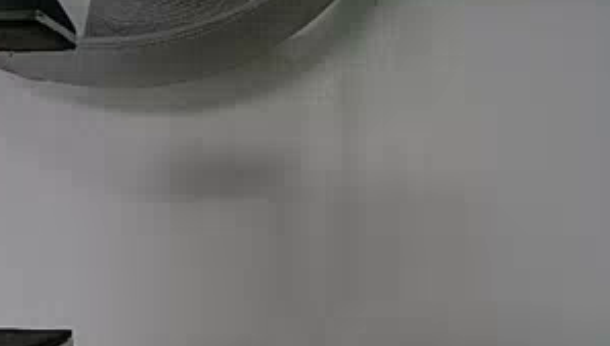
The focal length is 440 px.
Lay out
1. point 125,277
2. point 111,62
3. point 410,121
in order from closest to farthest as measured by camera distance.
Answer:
point 111,62 → point 125,277 → point 410,121

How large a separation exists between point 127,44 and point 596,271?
0.257m

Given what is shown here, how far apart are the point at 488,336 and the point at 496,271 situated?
0.109 ft

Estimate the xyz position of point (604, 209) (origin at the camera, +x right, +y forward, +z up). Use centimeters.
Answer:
(15.9, 24.2, -2.0)

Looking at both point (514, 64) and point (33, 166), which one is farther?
point (514, 64)

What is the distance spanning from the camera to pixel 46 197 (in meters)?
0.219

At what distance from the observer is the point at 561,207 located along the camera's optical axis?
0.239m

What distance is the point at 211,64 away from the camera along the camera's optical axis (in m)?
0.212

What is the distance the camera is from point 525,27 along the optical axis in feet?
0.835

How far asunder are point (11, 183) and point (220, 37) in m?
0.133

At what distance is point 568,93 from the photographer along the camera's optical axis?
250 millimetres

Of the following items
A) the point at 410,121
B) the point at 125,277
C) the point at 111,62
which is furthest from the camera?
the point at 410,121

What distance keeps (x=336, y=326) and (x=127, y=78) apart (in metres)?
0.157

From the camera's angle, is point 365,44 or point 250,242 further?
point 365,44

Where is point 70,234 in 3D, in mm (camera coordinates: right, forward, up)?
(-120, 217, -31)

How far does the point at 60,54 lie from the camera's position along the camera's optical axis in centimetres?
18.7

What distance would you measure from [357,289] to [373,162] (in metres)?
0.066

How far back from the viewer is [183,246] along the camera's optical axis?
220 millimetres

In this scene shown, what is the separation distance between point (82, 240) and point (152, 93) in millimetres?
85

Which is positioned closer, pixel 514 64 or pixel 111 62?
pixel 111 62

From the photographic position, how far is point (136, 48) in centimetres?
18.8

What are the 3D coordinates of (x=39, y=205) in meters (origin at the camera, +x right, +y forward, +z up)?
(-0.137, 0.218, -0.017)

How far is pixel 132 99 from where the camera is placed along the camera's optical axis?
9.09 inches
